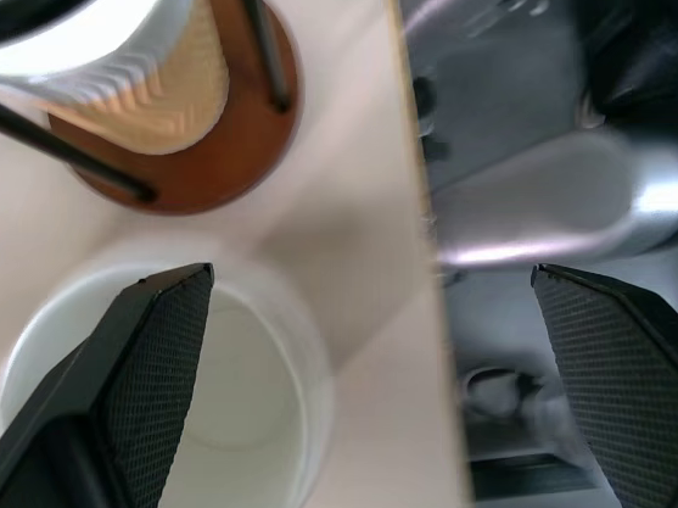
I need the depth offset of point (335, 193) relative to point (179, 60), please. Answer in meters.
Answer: 0.071 metres
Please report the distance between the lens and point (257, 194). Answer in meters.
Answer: 0.198 metres
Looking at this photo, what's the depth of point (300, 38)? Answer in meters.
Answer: 0.201 metres
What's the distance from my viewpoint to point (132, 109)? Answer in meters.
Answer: 0.131 metres
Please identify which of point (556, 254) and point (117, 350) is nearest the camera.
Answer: point (117, 350)
